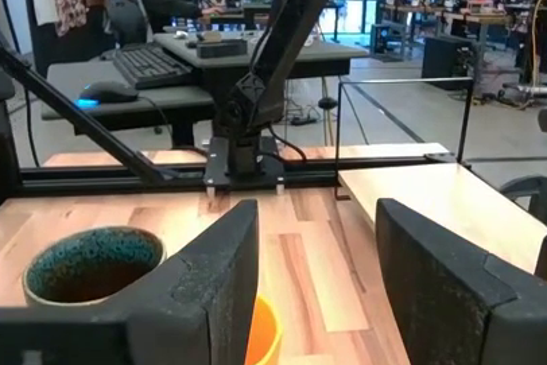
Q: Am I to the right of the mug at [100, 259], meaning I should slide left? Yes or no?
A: yes
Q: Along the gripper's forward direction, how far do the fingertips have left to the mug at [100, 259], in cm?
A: 21.3 cm.
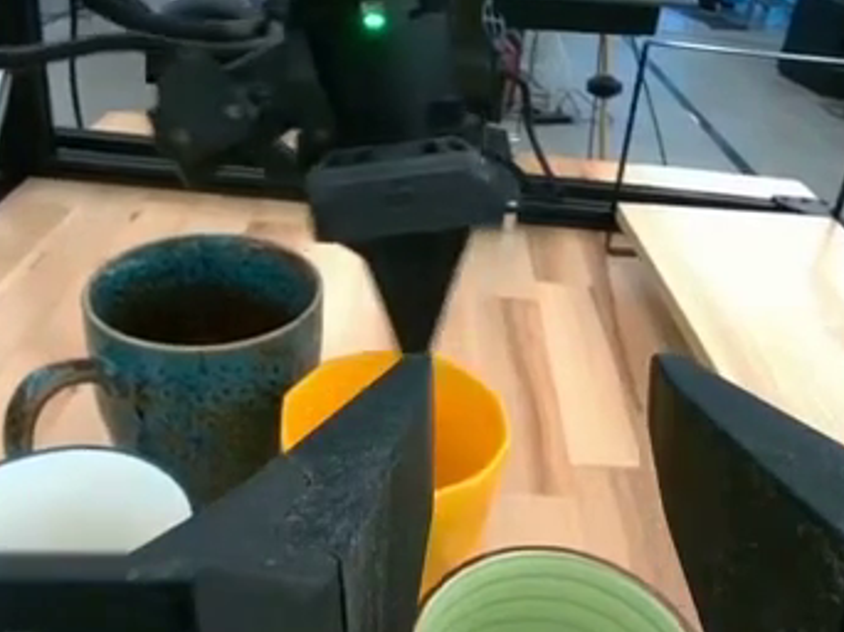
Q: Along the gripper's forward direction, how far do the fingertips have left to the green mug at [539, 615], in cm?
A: 10.1 cm.
